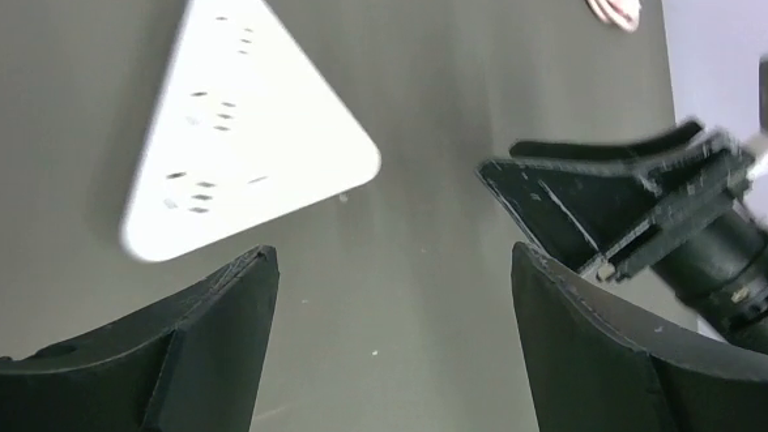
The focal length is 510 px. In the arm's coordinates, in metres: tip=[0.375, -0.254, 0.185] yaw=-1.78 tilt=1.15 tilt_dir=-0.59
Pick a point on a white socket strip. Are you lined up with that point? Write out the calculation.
White socket strip: pixel (254, 141)
Going straight down, the gripper lands at: (205, 259)
Offset right in the picture ≈ 0.008 m
Offset up in the picture ≈ 0.059 m
Picture right, in the arm's axes = (cos(yaw), sin(yaw)) = (cos(-1.78), sin(-1.78)) = (-0.208, -0.978)
Picture up, in the arm's axes = (-sin(yaw), cos(yaw)) = (0.978, -0.208)
Move = offset right · picture right + offset up · picture up = 0.008 · (-0.208, -0.978) + 0.059 · (0.978, -0.208) = (0.056, -0.020) m
Target = tip + move = (0.375, -0.254) + (0.056, -0.020) = (0.431, -0.274) m
Length of the move = √(0.056² + (-0.020)²) = 0.059 m
Lined up (within 0.02 m)? 0.059 ≥ 0.02, so no
